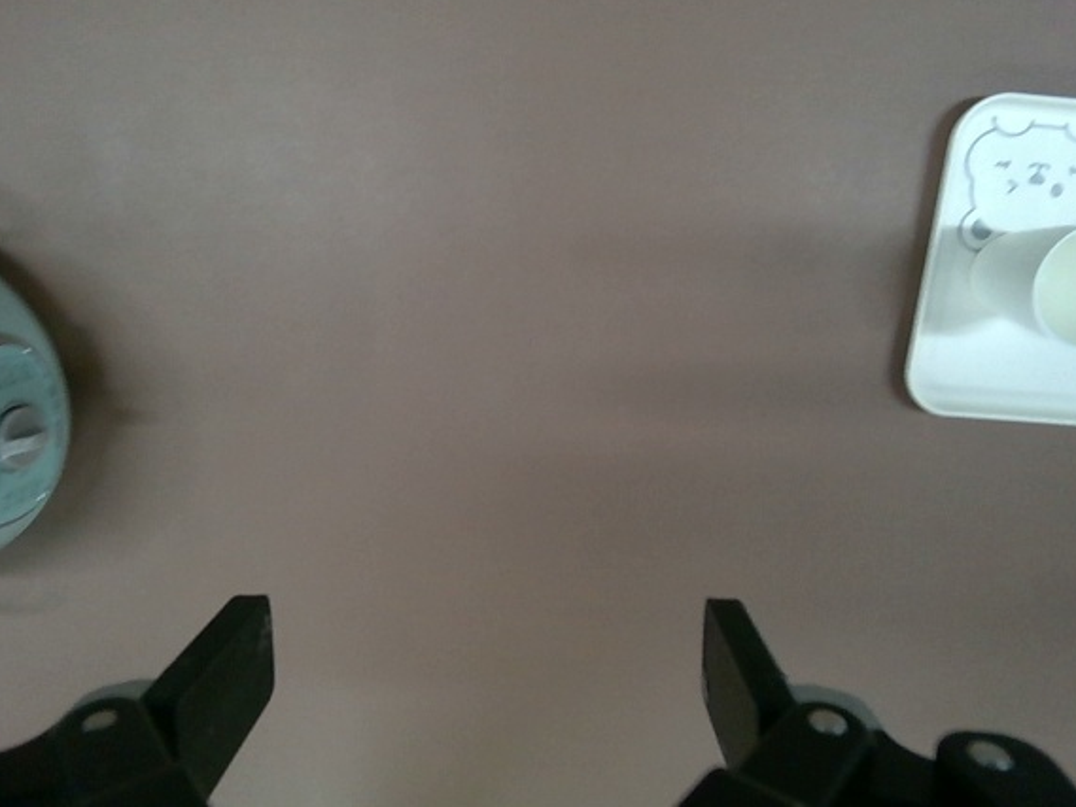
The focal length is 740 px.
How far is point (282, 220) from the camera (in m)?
0.502
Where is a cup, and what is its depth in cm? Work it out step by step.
Location: (1059, 282)
Edge pixels: (1051, 229), (1051, 335)
Size in pixels = 335 − 229 = 106 px
Actual size ≈ 6.3 cm
Distance from the camera = focal length × actual size / size in pixels = 740 × 6.3 / 106 = 44.0 cm
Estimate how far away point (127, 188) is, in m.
0.496
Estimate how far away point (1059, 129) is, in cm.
49.1
